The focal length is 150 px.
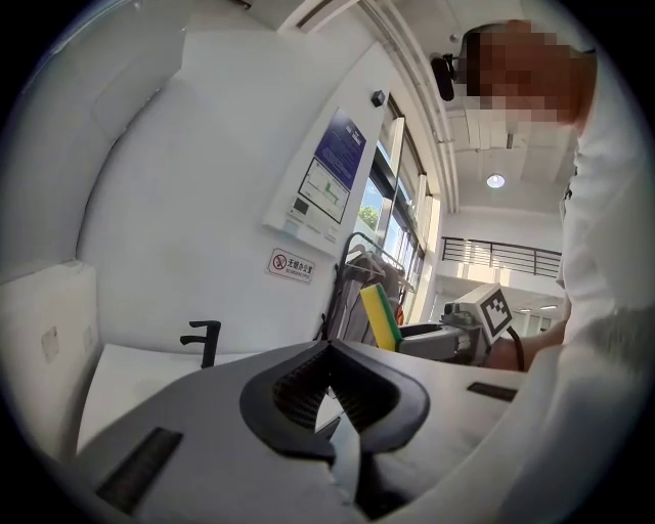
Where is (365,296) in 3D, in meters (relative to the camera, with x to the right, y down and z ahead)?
(0.053, 0.046, 0.209)

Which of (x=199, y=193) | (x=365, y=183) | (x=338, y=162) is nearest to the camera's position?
(x=199, y=193)

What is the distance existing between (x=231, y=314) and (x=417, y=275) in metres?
4.14

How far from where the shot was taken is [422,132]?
8.016 feet

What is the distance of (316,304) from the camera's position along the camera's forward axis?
0.85 metres

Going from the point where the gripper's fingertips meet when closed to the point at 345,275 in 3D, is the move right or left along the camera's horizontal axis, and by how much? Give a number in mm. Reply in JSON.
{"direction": "right", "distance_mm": 100}

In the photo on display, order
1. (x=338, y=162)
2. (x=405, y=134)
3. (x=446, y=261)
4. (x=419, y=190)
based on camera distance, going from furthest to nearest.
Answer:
1. (x=446, y=261)
2. (x=419, y=190)
3. (x=405, y=134)
4. (x=338, y=162)

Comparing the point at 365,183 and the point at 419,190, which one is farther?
the point at 419,190

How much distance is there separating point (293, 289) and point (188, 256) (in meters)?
0.46

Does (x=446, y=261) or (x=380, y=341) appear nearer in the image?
(x=380, y=341)

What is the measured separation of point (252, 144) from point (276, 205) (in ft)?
0.89

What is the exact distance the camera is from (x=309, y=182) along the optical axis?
65.8 cm

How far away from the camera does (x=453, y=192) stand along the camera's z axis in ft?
12.79

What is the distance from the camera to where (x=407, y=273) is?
3.05 m

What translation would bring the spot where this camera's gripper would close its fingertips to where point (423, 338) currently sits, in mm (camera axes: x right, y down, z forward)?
(111, 41, 54)

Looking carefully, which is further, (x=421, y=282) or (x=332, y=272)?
(x=421, y=282)

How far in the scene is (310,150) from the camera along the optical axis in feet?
2.08

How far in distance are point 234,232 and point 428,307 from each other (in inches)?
201.20

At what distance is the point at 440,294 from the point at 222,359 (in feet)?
19.92

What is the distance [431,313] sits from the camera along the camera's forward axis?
4516 mm

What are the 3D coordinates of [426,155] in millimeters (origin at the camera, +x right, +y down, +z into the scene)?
(2413, -2663, 2949)

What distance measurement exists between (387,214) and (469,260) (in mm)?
4276

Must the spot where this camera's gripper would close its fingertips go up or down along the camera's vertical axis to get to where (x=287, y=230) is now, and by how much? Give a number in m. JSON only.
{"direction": "up", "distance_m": 0.187}

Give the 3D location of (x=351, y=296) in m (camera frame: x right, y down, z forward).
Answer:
(0.156, 0.221, 1.001)

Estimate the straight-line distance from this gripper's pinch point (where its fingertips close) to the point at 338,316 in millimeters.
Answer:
891

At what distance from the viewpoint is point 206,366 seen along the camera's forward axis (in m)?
0.38

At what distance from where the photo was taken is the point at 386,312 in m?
0.19
